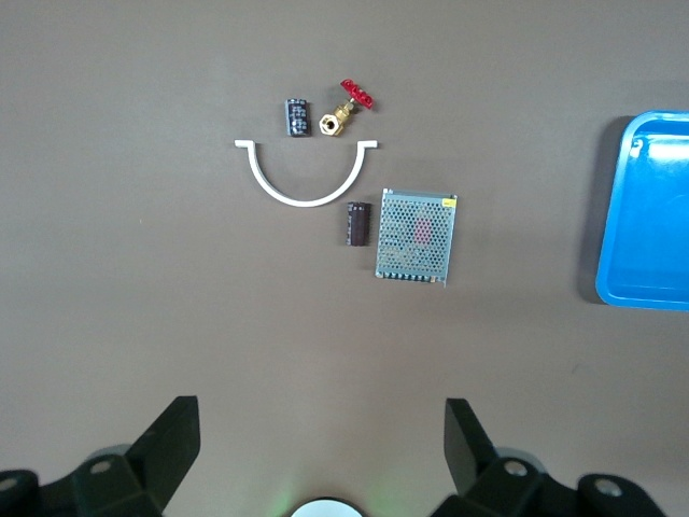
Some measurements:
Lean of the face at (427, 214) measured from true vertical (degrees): 82°
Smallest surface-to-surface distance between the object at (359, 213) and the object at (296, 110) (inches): 4.3 inches
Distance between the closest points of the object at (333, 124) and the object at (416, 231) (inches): 3.8 inches
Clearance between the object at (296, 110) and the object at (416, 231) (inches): 5.1 inches
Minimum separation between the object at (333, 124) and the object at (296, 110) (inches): 0.8 inches
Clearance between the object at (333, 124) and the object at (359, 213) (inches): 3.6 inches
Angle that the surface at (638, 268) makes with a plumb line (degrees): 90°
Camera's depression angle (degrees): 78°
